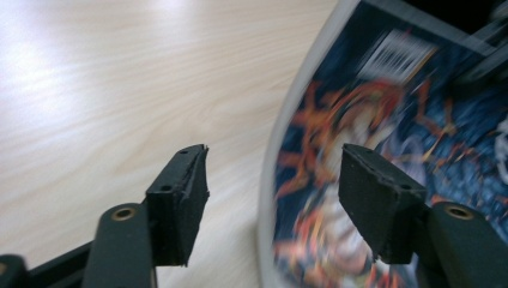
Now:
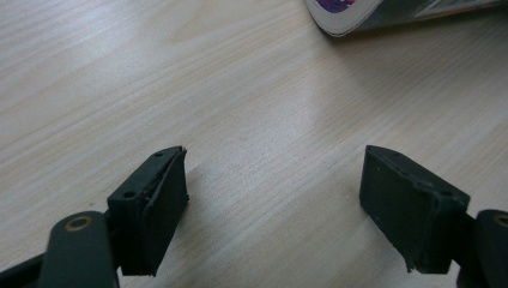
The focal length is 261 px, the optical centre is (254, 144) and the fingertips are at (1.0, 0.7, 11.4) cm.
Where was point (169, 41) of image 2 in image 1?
[111, 174]
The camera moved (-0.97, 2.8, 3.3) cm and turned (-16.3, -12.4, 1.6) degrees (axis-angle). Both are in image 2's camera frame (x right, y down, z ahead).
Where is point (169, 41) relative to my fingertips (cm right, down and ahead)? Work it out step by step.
Same point in image 1: (111, 174)
Lens distortion: small
Corrected for the turn = (111, 174) rotated by (16.3, 12.4, -1.6) degrees = (177, 102)
Disparity in y = 102 - 41 = 61 px
Pixels from centre = 102 - 144 = -42 px
Depth = (focal length * move down - pixels from centre * move ahead) / disparity = (261 * 2.8 - (-42) * 3.3) / 61 = (730.8 - (-138.6)) / 61 = 869.4 / 61 = 14.3 cm
Right of the camera = (x - centre x) * depth / focal length = (169 - 254) * 14.3 / 261 = -4.7 cm
Down from the camera = (y - centre y) * depth / focal length = (41 - 144) * 14.3 / 261 = -5.6 cm
Offset = (right, down, depth) - fingertips = (-4.7, -5.6, 14.3) - (1.0, 0.7, 11.4) = (-5.7, -6.3, 2.9) cm
Is that point where the fingertips would close? no
